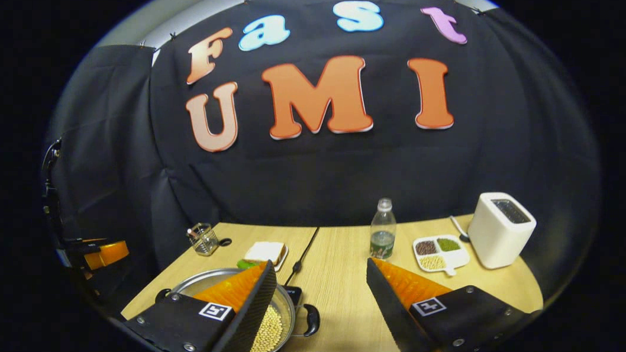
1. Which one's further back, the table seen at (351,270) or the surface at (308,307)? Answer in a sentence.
Between the surface at (308,307) and the table seen at (351,270), the one that lies farther from the camera is the table seen at (351,270).
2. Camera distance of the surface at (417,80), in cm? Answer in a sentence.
In this image, the depth of the surface at (417,80) is roughly 48.7 centimetres.
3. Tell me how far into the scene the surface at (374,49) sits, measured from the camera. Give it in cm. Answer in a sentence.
The z-distance from the camera to the surface at (374,49) is 47.9 centimetres.
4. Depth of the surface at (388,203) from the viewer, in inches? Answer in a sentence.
The depth of the surface at (388,203) is 14.6 inches.
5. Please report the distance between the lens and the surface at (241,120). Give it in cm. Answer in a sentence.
The distance from the camera to the surface at (241,120) is 64.7 centimetres.
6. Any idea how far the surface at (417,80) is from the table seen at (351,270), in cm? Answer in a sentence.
The segment joining the surface at (417,80) and the table seen at (351,270) has a length of 69.5 centimetres.
